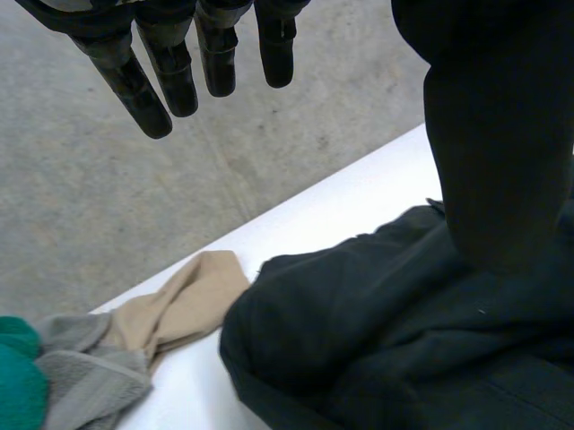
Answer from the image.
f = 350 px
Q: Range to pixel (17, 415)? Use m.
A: 0.254
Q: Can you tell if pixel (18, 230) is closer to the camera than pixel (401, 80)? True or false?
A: true
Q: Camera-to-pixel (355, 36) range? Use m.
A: 0.703
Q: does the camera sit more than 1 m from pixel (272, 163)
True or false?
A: false
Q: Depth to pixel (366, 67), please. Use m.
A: 0.733
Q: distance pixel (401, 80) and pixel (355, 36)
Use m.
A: 0.151
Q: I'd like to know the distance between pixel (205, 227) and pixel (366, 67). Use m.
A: 0.466
